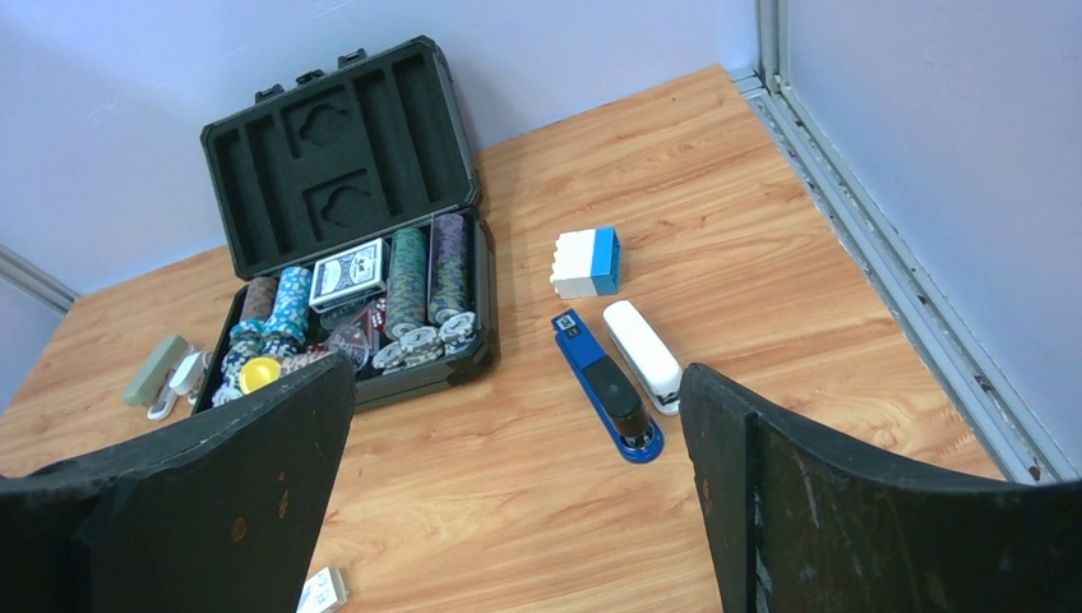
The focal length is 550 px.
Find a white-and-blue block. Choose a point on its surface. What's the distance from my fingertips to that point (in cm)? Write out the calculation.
Where the fingertips would meet: at (513, 369), depth: about 14.9 cm
White-and-blue block: at (583, 277), depth: about 53.1 cm
Forward = object depth - fingertip depth = 53.1 - 14.9 = 38.2 cm
Right of the fingertips: about 5.3 cm
Down from the fingertips: about -4.3 cm
Straight-line distance = sqrt(forward^2 + right^2 + down^2) = sqrt(38.2^2 + 5.3^2 + (-4.3)^2) = 38.8 cm
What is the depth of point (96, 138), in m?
0.740
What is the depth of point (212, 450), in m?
0.085
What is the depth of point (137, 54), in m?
0.665
